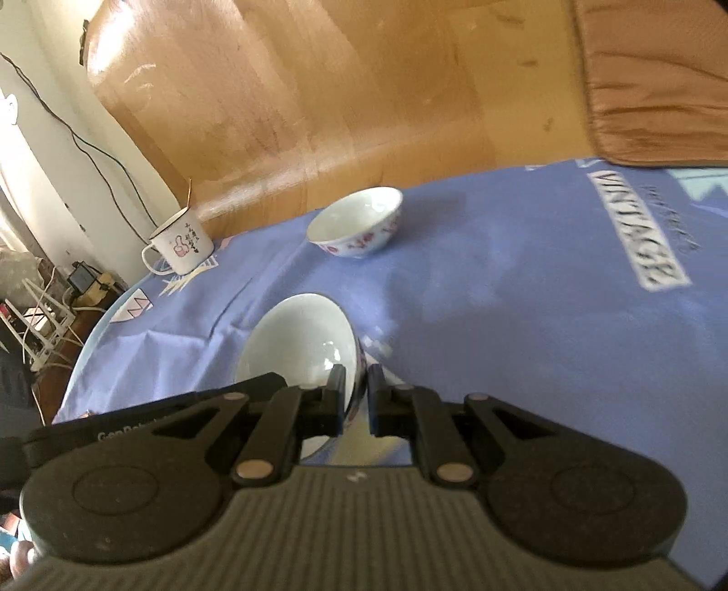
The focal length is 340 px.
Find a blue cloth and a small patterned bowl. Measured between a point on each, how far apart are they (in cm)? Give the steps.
Blue cloth: at (509, 288), depth ≈ 20.6 cm
Small patterned bowl: at (350, 237), depth ≈ 27.4 cm
Gap in the image plane ≈ 11.3 cm
Depth gap = 27.4 − 20.6 = 6.8 cm
Total distance = √(gap in the image plane² + depth gap²) = √(11.3² + 6.8²) = 13.2 cm
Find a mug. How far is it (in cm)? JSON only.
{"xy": [180, 238], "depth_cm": 48.9}
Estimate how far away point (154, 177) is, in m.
0.599
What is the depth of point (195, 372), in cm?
28.7
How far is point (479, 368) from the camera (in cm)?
17.4
